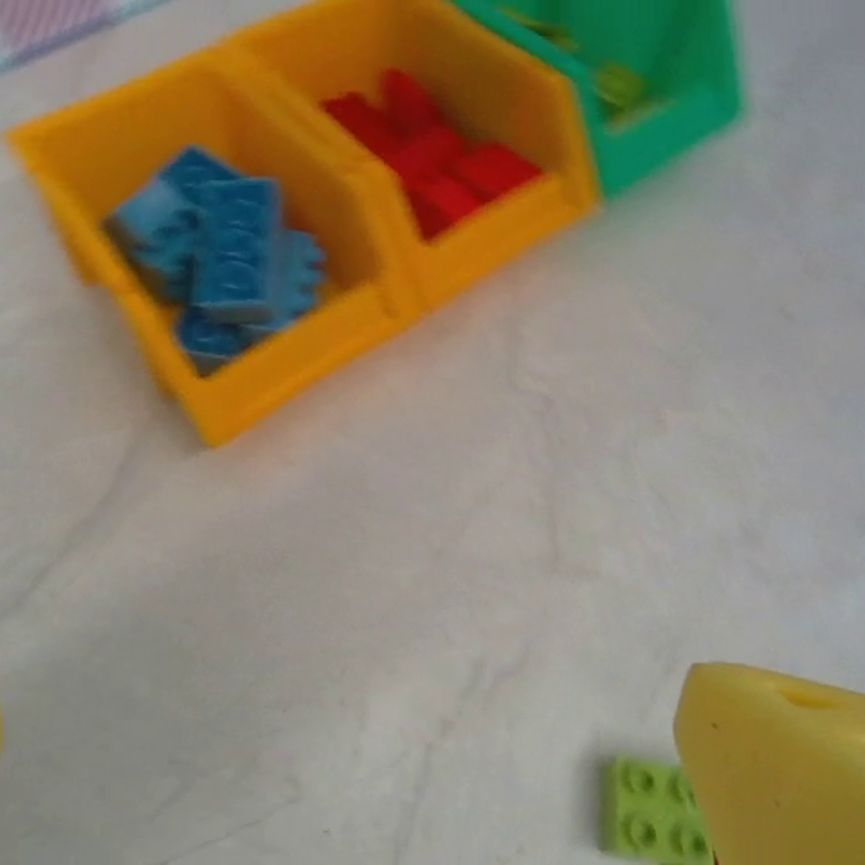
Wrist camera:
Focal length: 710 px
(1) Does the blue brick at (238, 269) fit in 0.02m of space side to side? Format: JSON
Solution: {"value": false}
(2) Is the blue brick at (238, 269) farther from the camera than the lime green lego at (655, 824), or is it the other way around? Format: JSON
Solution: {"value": "blue brick"}
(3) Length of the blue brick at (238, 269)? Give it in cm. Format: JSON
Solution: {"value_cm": 6.8}
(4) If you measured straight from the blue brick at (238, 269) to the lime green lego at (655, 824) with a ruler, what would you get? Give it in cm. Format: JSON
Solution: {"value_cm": 26.8}
